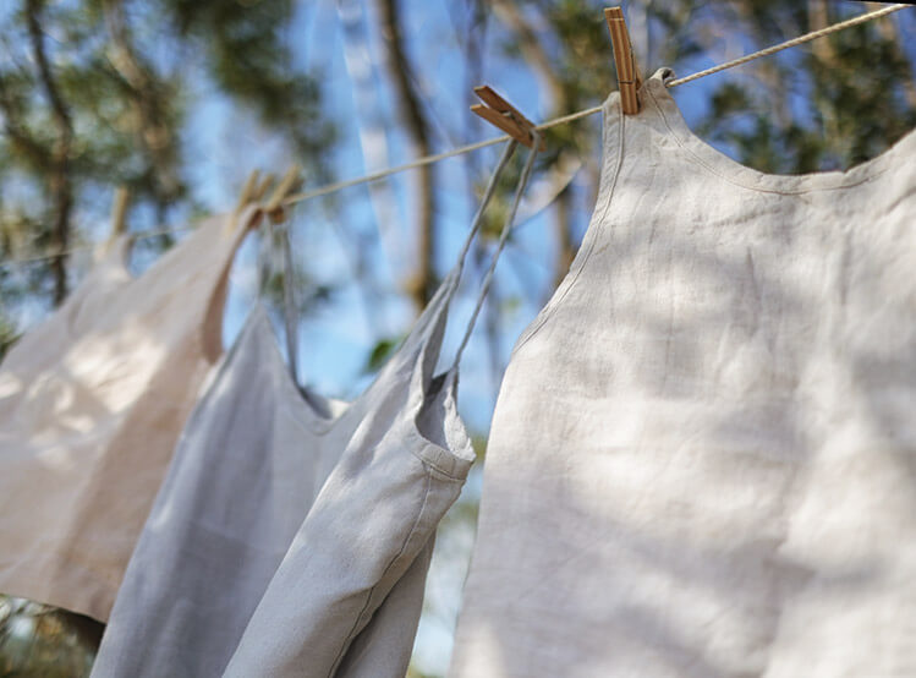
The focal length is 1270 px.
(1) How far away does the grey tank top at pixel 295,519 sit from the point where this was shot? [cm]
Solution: The depth is 97.3 cm.
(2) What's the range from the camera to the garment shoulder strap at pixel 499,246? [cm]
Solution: Roughly 93.7 cm from the viewpoint.
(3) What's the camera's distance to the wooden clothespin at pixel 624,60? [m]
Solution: Estimated at 0.823 m.
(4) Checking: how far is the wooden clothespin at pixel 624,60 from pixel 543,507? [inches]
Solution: About 11.5 in.
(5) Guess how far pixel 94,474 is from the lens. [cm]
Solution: Roughly 108.6 cm.
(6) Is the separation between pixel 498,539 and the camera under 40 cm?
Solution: No
